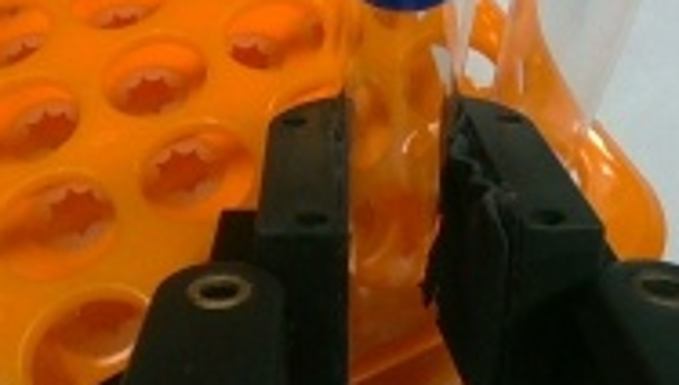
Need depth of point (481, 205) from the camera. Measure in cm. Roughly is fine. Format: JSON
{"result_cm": 8}
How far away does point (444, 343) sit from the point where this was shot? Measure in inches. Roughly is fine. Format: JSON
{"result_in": 4}
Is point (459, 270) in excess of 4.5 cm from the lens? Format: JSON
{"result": true}
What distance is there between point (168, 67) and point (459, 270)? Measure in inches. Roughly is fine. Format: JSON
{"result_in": 3}
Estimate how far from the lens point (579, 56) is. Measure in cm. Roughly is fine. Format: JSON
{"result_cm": 8}
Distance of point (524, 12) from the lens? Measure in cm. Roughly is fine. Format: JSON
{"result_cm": 8}
